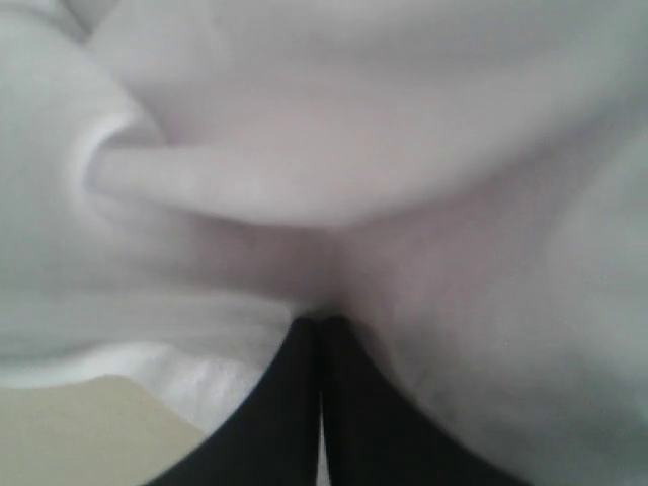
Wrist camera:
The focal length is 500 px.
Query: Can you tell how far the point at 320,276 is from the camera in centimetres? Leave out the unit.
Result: 11.5
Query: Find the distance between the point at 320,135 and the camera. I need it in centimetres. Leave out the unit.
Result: 10.6
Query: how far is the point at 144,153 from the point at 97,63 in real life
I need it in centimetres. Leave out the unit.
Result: 2.2
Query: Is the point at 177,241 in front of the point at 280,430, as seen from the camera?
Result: no
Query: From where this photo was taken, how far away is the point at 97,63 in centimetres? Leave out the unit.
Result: 11.1
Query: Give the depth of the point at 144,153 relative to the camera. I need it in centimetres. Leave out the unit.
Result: 11.3
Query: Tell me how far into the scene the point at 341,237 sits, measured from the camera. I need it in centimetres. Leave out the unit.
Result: 11.0
